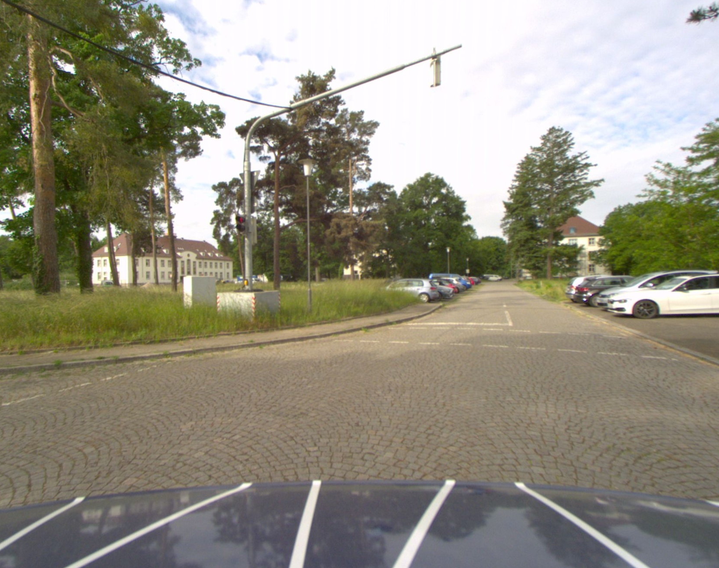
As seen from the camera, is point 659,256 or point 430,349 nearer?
point 430,349

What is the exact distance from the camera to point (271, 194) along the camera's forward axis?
29017 mm

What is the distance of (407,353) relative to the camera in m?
9.26

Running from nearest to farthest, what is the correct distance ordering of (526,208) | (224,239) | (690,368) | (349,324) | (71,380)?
(71,380) < (690,368) < (349,324) < (224,239) < (526,208)

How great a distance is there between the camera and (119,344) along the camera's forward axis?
28.7 feet

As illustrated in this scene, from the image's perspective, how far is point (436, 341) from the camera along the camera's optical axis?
11.0 meters

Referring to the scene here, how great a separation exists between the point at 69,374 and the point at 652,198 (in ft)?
86.4

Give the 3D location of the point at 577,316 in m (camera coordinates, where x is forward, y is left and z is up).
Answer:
(18.48, -9.32, -1.42)

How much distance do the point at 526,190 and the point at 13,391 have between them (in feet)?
281

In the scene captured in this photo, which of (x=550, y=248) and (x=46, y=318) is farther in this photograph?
(x=550, y=248)

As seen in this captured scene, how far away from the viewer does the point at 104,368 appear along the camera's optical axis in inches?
289

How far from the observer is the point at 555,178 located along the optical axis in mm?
77083

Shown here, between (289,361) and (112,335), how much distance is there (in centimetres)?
462

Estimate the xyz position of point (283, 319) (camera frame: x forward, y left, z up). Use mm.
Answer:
(12069, 2469, -1105)

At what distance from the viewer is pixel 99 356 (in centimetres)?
830

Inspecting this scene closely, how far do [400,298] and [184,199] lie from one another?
123 ft

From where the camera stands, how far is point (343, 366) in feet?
26.0

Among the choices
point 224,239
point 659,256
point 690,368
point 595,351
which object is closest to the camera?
point 690,368

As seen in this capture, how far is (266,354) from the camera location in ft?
29.1

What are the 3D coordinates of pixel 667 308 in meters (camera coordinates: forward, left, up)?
(14.27, -9.97, -0.80)

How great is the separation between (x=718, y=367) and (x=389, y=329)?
25.9ft

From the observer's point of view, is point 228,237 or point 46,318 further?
point 228,237

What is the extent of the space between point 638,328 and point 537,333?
376 centimetres
